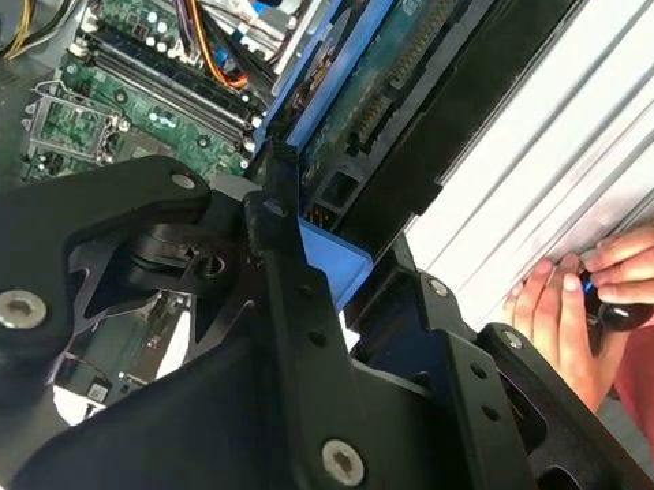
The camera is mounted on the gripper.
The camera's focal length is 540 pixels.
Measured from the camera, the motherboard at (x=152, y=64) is 402 millimeters away.
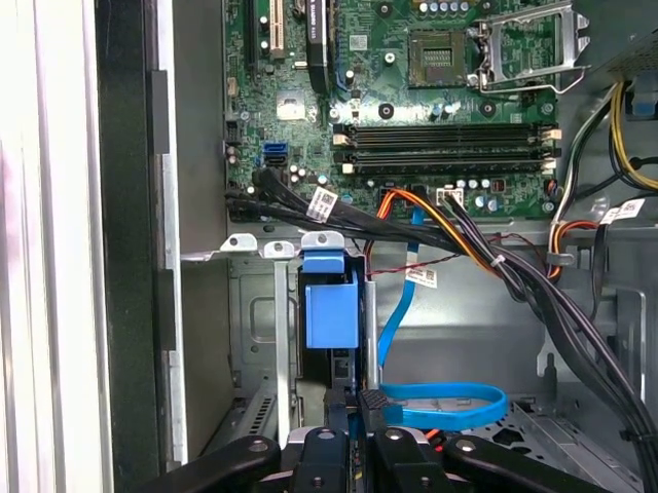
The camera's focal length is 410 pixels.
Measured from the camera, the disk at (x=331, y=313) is 168 millimeters away.
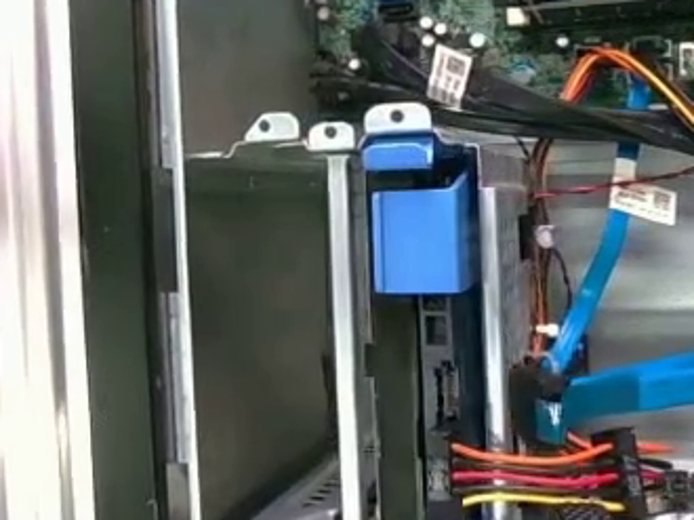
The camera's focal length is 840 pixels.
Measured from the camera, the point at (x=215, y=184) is 276 millimeters away.
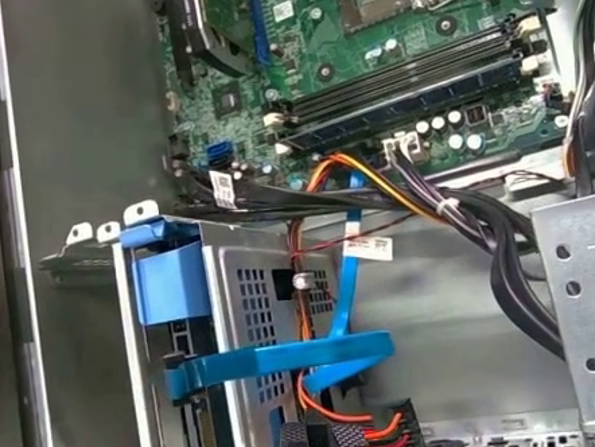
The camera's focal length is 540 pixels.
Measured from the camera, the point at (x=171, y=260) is 205 millimeters away.
